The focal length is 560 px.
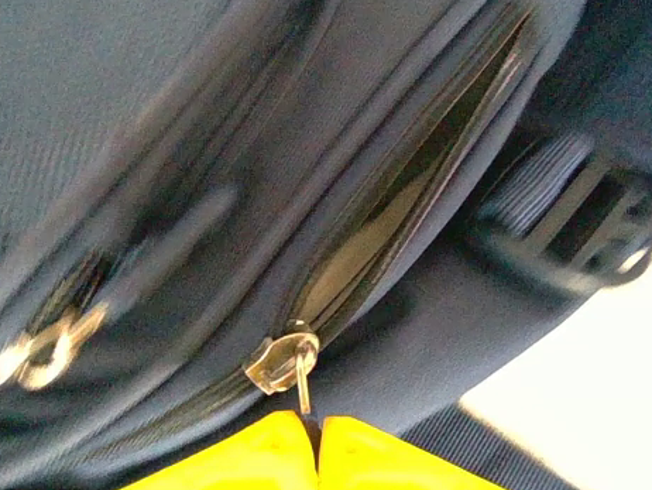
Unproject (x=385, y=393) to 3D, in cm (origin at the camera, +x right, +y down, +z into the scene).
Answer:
(1.4, 3.4, 12.8)

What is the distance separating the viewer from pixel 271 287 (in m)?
0.106

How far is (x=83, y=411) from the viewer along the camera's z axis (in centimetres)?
10.4

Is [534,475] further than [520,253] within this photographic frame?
Yes

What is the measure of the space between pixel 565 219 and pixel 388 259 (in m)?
0.045

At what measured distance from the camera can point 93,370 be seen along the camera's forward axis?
0.104 metres

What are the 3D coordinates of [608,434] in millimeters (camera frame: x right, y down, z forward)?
(86, 58, 170)

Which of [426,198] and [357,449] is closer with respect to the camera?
[357,449]

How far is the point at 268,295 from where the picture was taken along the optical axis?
0.106 meters

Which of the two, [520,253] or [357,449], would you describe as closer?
[357,449]

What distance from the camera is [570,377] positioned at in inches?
6.87

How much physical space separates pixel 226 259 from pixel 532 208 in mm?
69

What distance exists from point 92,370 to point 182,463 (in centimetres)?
4.0

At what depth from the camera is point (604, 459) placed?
0.557 ft

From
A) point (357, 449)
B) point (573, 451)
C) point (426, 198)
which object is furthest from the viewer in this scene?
point (573, 451)

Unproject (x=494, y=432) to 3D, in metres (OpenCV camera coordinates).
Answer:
(0.054, 0.060, 0.178)

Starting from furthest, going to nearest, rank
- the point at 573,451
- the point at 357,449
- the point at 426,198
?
1. the point at 573,451
2. the point at 426,198
3. the point at 357,449

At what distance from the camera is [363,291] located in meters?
0.107

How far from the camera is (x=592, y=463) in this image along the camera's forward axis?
17.1 cm

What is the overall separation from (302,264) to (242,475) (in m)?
0.044

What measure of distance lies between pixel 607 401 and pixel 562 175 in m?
0.086

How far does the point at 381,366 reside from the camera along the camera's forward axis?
128mm

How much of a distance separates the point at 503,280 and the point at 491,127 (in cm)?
4.3
